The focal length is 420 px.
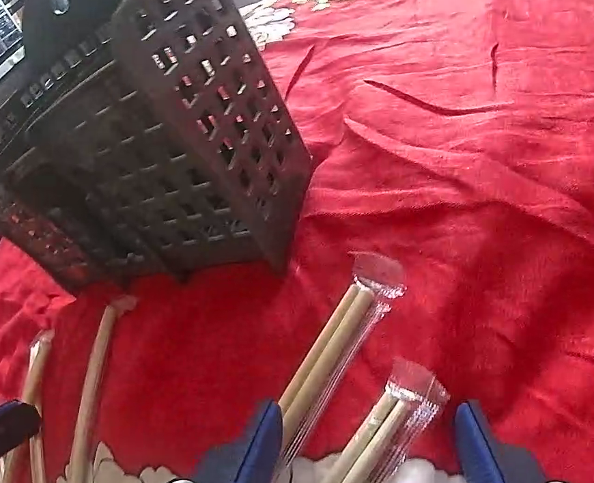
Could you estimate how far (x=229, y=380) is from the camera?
14.8 centimetres

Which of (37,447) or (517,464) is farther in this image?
(37,447)

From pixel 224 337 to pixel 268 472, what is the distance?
73 mm

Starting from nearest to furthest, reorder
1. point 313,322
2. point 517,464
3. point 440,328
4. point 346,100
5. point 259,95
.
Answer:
point 517,464 < point 440,328 < point 313,322 < point 259,95 < point 346,100

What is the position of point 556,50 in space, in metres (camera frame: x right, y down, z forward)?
(0.136, -0.114, 0.184)

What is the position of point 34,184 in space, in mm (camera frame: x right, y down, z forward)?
(-122, -31, 166)

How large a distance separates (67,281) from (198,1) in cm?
19.4

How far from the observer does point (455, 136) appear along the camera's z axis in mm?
160

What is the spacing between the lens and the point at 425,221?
14.2 cm

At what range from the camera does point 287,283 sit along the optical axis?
0.16 metres

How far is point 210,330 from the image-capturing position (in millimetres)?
168

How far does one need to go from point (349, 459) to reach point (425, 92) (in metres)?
0.17

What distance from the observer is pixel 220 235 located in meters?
0.17

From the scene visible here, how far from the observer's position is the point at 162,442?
14.4 centimetres

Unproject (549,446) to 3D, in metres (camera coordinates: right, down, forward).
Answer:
(0.066, 0.053, 0.086)

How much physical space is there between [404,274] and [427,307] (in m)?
0.01

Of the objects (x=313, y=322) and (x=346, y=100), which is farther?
(x=346, y=100)

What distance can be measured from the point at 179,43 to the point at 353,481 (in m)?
0.15

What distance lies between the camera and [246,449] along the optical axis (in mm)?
91

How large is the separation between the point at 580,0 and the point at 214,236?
300 millimetres

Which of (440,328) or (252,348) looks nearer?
(440,328)

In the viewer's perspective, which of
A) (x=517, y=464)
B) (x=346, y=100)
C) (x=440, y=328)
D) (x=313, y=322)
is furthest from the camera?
(x=346, y=100)

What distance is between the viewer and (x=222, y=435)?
135 mm
